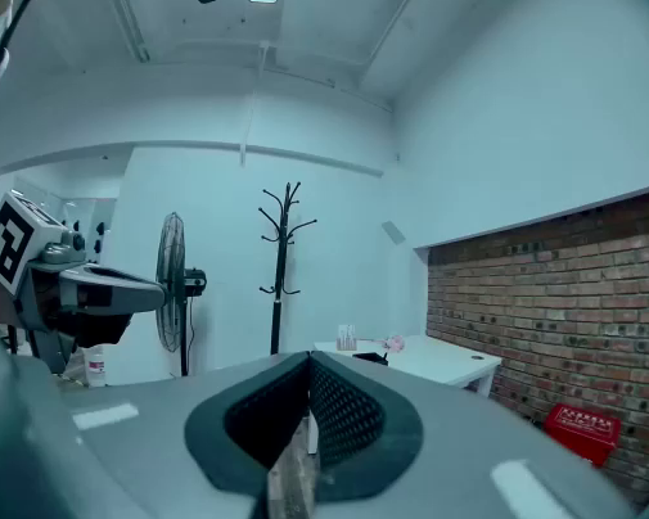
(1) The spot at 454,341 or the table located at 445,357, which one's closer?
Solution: the table located at 445,357
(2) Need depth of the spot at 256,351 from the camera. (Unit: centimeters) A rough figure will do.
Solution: 122 cm
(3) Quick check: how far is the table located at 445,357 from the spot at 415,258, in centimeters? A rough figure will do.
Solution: 81 cm
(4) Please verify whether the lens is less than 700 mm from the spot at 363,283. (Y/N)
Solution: N
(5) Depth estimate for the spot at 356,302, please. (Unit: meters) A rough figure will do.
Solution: 1.44 m
